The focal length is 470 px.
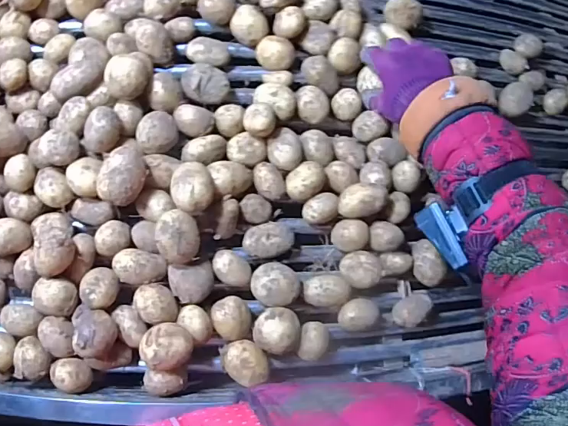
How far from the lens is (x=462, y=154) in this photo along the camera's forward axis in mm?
396

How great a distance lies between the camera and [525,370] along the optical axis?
0.258 metres

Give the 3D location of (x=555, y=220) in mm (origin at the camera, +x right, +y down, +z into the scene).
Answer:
(214, 9, 331)

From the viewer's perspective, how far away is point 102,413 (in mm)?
414

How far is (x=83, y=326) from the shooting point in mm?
419

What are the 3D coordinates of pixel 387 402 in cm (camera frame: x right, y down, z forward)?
(5.8, 11.0, 25.3)

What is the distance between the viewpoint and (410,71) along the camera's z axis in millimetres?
458

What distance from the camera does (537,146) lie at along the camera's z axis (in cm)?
62.9

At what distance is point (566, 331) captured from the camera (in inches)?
10.14

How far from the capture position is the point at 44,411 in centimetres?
40.3

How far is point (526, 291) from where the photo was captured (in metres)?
0.309
